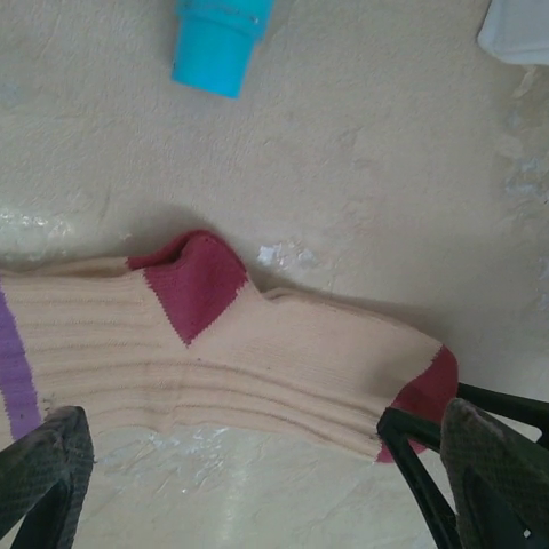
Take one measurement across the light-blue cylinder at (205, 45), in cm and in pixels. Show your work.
Physical span ~ 2.5 cm
Opposite edges: (176, 43), (252, 49)
Span in pixels = sqrt((252 - 176)**2 + (49 - 43)**2) = 76 px
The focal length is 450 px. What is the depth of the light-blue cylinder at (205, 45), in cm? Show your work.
Distance from the camera = focal length * physical span / span in pixels = 450 * 2.5 / 76 = 14.8 cm
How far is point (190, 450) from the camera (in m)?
0.23
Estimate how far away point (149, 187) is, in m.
0.18
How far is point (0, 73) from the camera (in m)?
0.15
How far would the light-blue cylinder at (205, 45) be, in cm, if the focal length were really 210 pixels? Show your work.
Distance from the camera = focal length * physical span / span in pixels = 210 * 2.5 / 76 = 6.9 cm
